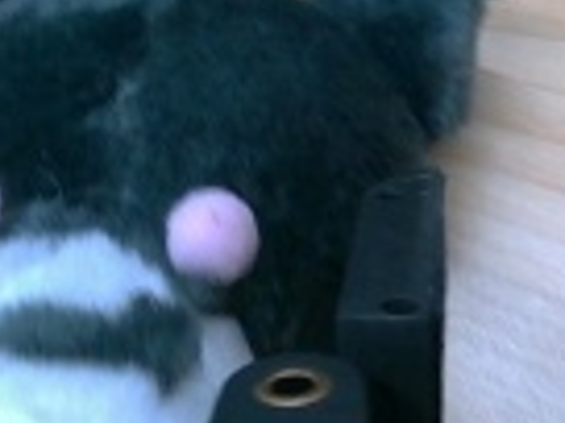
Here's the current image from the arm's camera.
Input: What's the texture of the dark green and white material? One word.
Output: Fuzzy
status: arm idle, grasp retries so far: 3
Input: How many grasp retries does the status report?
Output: The status reports 3 grasp retries.
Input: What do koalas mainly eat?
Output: Eucalyptus leaves
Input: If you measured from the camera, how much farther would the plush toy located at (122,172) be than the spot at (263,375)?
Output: 3.4 cm
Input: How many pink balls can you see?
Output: There is one pink ball.
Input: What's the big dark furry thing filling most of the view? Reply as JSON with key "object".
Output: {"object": "plush toy"}
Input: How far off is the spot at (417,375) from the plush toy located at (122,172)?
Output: 4.9 cm
